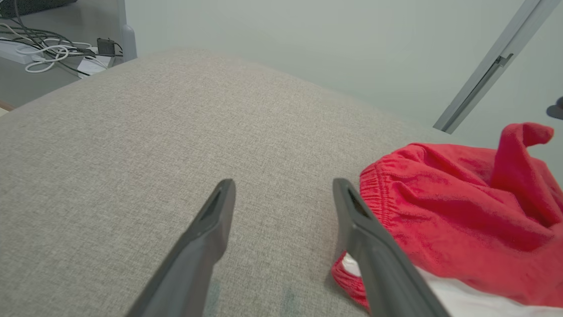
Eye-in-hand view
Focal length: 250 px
* **depth at the garment @ (470, 217):** 15.9 centimetres
* **Euclidean distance the point at (72, 1) to the garment @ (470, 217):** 213.9 centimetres
* **nearer item, the point at (72, 1) vs the point at (46, 87):** the point at (46, 87)
